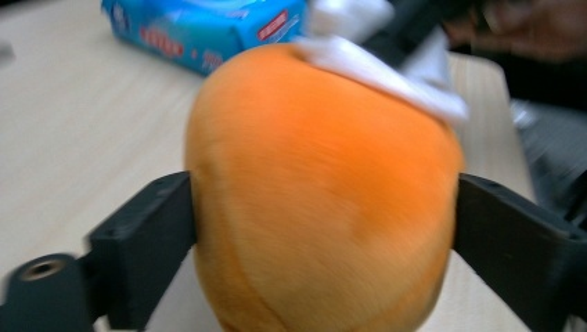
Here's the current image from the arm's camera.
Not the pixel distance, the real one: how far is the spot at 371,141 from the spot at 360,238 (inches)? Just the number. 1.1
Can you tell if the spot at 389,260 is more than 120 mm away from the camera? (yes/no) No.
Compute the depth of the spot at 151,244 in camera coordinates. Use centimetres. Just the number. 6.5
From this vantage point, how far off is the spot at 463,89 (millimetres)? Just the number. 317
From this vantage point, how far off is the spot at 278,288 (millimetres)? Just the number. 70
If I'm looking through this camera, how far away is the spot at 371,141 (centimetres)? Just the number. 8.5
